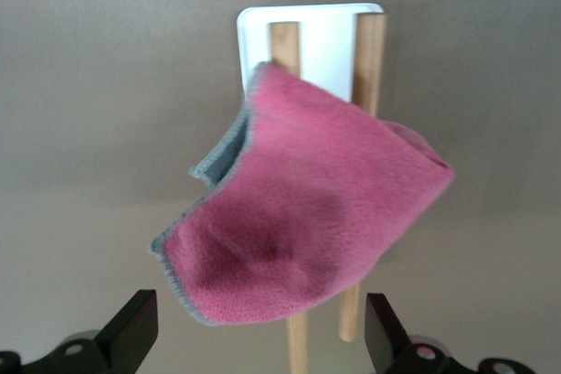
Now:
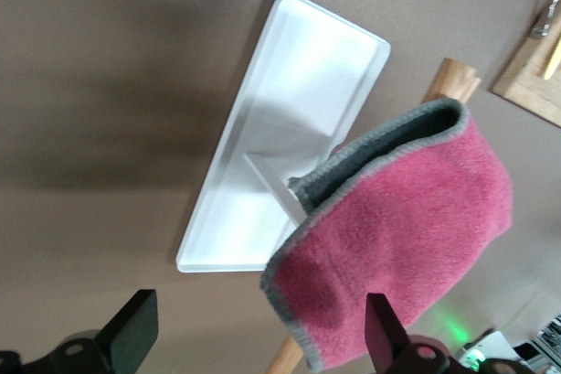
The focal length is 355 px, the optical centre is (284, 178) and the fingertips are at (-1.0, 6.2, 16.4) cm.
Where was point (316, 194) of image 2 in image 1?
[215, 177]
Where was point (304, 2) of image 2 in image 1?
[257, 9]
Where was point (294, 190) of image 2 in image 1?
[200, 177]
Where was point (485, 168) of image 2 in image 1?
[300, 120]
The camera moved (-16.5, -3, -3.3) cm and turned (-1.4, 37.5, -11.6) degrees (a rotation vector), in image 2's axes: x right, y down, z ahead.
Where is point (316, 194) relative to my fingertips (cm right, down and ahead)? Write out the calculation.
Match in image 1: (215, 177)
Lens distortion: small
With the camera's turn undone = (215, 177) rotated by (1.4, -37.5, 11.6) degrees = (-111, 113)
Parallax in x = -111 − 316 = -427 px
Pixels from centre = -111 − 284 = -395 px
Depth = (focal length × move right − pixels from centre × move ahead) / parallax = (355 × (-16.5) − (-395) × (-3.3)) / (-427) = (-5857.5 − 1303.5) / (-427) = -7161 / (-427) = 16.8 cm
Right of the camera = (x − centre x) × depth / focal length = (316 − 284) × 16.8 / 355 = 1.5 cm
Down from the camera = (y − centre y) × depth / focal length = (194 − 178) × 16.8 / 355 = 0.8 cm
Offset = (right, down, depth) − fingertips = (1.5, 0.8, 16.8) − (-1.0, 6.2, 16.4) = (2.5, -5.4, 0.4) cm
If I closed now, would that point be between the fingertips? no
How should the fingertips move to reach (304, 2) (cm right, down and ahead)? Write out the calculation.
Match in image 1: (257, 9)
Lens distortion: small
With the camera's turn undone = (257, 9) rotated by (1.4, -37.5, 11.6) degrees = (21, -84)
Parallax in x = 21 − 304 = -283 px
Pixels from centre = 21 − 284 = -263 px
Depth = (focal length × move right − pixels from centre × move ahead) / parallax = (355 × (-16.5) − (-263) × (-3.3)) / (-283) = (-5857.5 − 867.9) / (-283) = -6725.4 / (-283) = 23.8 cm
Right of the camera = (x − centre x) × depth / focal length = (304 − 284) × 23.8 / 355 = 1.3 cm
Down from the camera = (y − centre y) × depth / focal length = (2 − 178) × 23.8 / 355 = -11.8 cm
Offset = (right, down, depth) − fingertips = (1.3, -11.8, 23.8) − (-1.0, 6.2, 16.4) = (2.3, -18.0, 7.4) cm
If I closed now, would that point be between the fingertips? no
